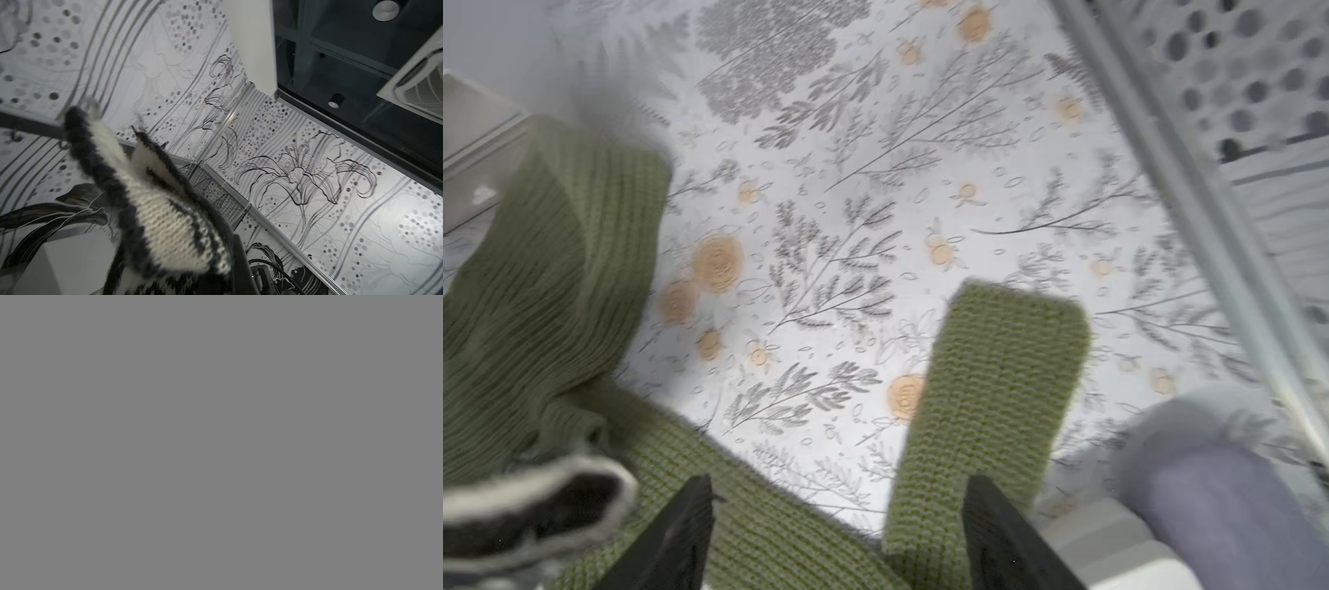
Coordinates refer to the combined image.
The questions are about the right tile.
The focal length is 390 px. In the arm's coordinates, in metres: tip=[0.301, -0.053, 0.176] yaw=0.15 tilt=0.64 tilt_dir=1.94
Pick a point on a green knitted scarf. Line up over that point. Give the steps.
Green knitted scarf: at (526, 313)
Where the gripper would land: (880, 403)
Error right in the picture ≈ -0.279 m
Error up in the picture ≈ 0.055 m
Picture right, in the arm's axes = (cos(yaw), sin(yaw)) = (cos(0.15), sin(0.15)) = (0.989, 0.149)
Picture up, in the arm's axes = (-sin(yaw), cos(yaw)) = (-0.149, 0.989)
Move = error right × picture right + error up × picture up = -0.279 × (0.989, 0.149) + 0.055 × (-0.149, 0.989) = (-0.284, 0.013) m
Target = tip + move = (0.301, -0.053) + (-0.284, 0.013) = (0.017, -0.040) m
Distance to move = √((-0.284)² + 0.013²) = 0.284 m
Lined up before moving (within 0.02 m)? 0.284 ≥ 0.02, so no
